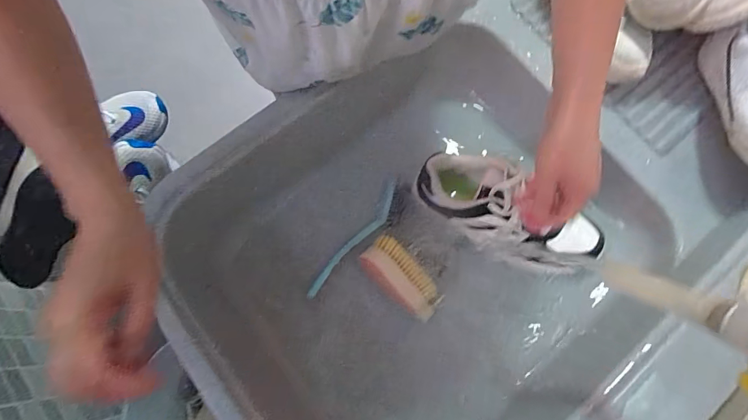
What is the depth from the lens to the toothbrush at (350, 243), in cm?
60.4
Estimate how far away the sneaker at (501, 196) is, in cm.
55.0
